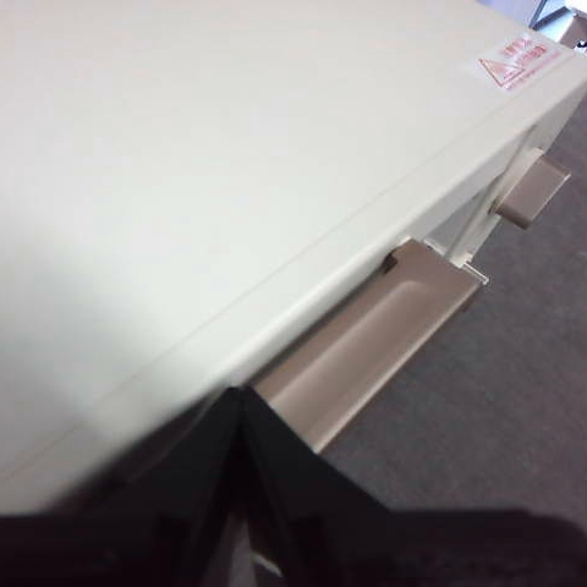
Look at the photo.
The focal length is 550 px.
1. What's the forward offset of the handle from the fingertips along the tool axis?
Approximately 1.5 inches.
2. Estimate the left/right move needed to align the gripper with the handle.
Right by 1.5 inches.
